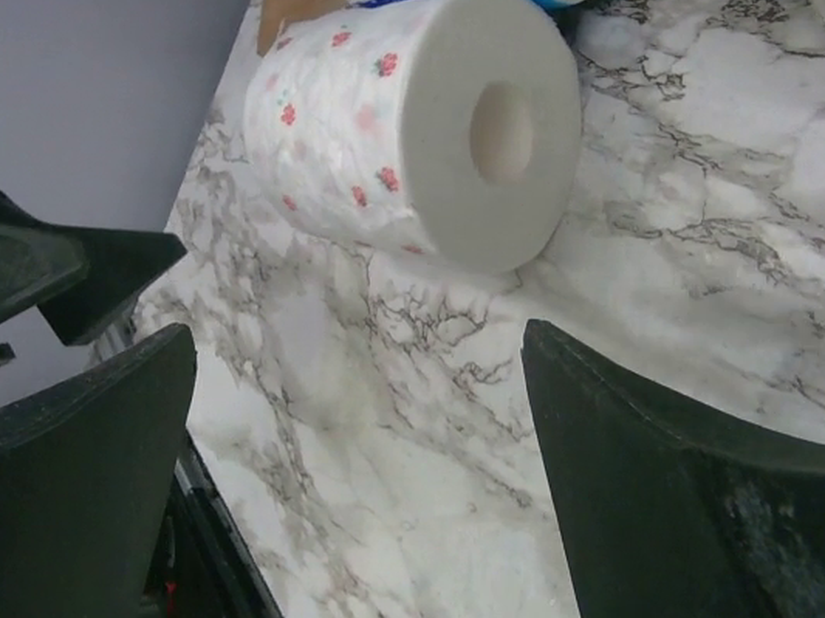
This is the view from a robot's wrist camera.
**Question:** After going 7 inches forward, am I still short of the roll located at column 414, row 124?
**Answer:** no

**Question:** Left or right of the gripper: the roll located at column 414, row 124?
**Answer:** right

